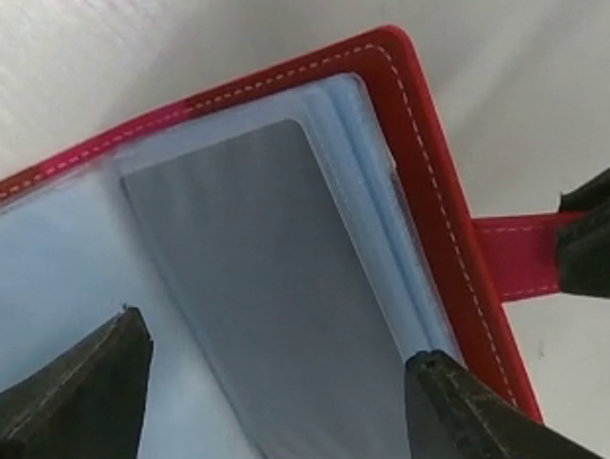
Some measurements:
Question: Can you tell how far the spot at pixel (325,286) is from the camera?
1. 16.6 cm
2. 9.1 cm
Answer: 1

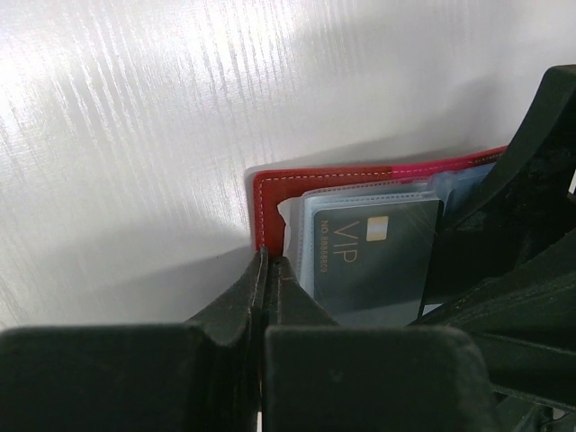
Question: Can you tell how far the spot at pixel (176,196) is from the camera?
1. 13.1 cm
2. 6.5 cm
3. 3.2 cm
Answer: 1

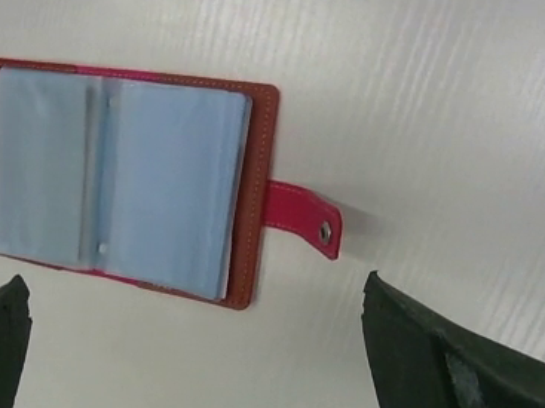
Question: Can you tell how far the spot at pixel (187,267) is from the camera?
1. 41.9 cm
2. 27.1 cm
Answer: 2

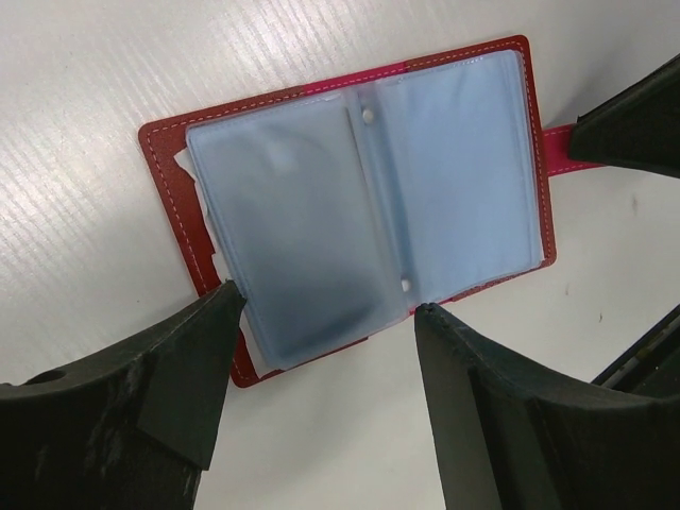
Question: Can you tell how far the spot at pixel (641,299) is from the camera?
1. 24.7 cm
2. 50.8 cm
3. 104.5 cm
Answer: 1

